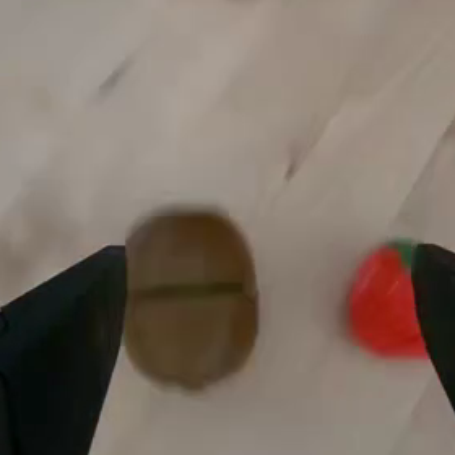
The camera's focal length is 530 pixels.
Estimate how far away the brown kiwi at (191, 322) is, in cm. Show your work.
True size ≈ 6.3 cm
Opposite edges: (191, 210), (191, 389)
Size in the image = 389 − 210 = 179 px
Depth = focal length × true size / size in the image = 530 × 6.3 / 179 = 18.7 cm
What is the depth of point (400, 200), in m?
0.235
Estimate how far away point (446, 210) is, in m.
0.235
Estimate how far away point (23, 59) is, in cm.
23.3
